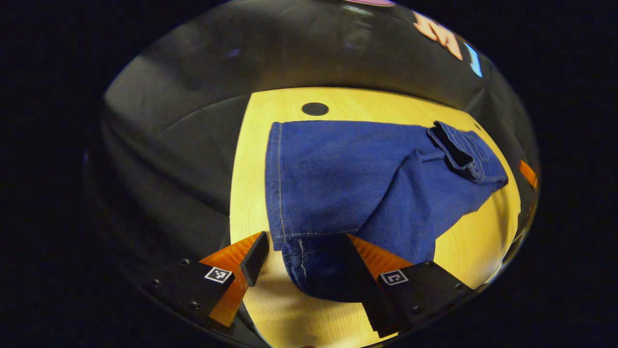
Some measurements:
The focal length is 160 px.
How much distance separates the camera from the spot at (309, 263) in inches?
Maybe 5.0in.
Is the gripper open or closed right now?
open, fingers apart
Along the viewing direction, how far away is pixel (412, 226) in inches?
It's roughly 5.5in from the lens.
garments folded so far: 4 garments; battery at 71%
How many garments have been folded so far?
4 garments have been folded so far.
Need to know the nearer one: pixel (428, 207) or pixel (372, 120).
Pixel (428, 207), I think.
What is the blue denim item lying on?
a yellow wooden table
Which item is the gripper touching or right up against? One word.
Denim
